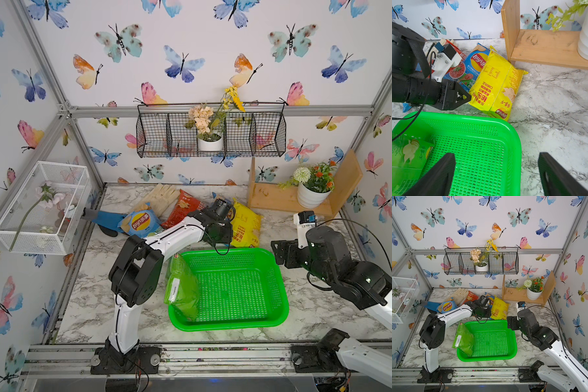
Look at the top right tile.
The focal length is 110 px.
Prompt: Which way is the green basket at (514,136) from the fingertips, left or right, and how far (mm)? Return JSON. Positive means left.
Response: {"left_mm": -45}

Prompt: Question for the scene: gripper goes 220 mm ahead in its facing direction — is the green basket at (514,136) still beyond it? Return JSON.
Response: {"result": false}

